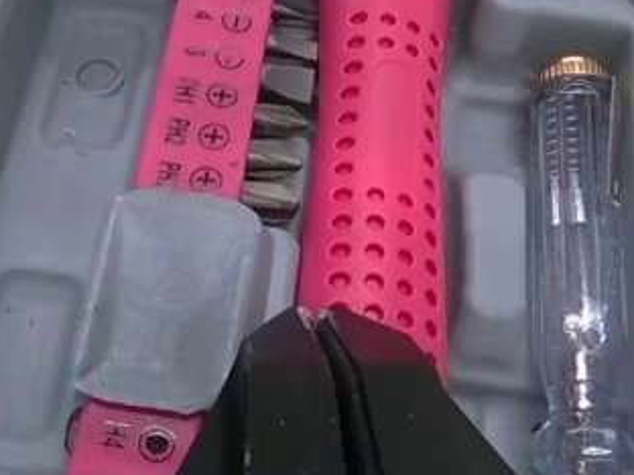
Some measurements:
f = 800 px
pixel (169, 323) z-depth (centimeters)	10
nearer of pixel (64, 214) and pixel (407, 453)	pixel (407, 453)
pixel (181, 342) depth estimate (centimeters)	10
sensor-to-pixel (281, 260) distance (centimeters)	12
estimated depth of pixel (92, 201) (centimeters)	12
